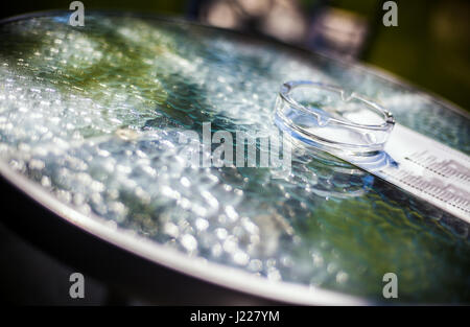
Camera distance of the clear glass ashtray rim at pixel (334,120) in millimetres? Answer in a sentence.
The clear glass ashtray rim at pixel (334,120) lies at roughly 512 millimeters from the camera.

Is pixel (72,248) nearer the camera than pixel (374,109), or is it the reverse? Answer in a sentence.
The nearer to the camera, of pixel (72,248) and pixel (374,109), is pixel (72,248).

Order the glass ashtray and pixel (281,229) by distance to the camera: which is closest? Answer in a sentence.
Of pixel (281,229) and the glass ashtray, the one nearer the lens is pixel (281,229).

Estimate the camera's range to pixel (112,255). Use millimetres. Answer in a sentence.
From the viewpoint of this photo, pixel (112,255) is 381 millimeters away.

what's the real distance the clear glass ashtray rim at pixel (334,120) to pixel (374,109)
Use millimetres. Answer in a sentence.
A straight line from the clear glass ashtray rim at pixel (334,120) to pixel (374,109) would be 89 millimeters long.

